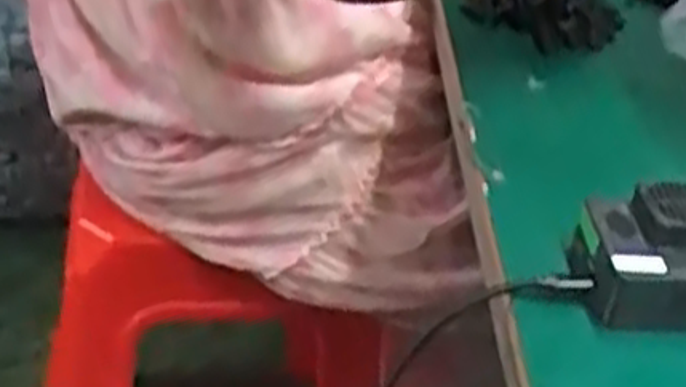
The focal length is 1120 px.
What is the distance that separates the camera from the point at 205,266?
0.98 meters

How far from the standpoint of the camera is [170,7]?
0.78 metres

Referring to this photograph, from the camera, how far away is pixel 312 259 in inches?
36.59

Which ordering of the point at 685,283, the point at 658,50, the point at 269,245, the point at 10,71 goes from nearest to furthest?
1. the point at 685,283
2. the point at 658,50
3. the point at 269,245
4. the point at 10,71

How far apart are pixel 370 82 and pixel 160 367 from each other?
0.73 meters

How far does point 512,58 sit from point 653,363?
0.33m

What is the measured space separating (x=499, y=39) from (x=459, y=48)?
30 millimetres

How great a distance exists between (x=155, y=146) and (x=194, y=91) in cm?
9.4

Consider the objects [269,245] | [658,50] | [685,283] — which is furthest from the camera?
[269,245]

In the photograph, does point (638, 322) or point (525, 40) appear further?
point (525, 40)

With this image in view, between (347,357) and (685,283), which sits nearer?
(685,283)

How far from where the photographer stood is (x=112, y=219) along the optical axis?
999 mm

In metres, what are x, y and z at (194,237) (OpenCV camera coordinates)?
(-0.128, 0.038, 0.963)

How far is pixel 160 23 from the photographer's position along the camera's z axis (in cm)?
80.6

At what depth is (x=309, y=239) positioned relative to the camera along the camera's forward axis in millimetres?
921

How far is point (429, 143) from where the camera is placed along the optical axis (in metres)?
0.88

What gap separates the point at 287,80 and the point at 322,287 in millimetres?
179

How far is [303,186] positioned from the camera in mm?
884

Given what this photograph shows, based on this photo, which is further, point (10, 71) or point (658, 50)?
point (10, 71)

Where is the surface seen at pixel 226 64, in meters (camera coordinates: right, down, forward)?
(-0.098, -0.107, 0.942)

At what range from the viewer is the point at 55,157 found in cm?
148.2

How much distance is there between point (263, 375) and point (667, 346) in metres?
0.90

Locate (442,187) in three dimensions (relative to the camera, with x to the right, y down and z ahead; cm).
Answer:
(7.7, -0.4, 86.9)
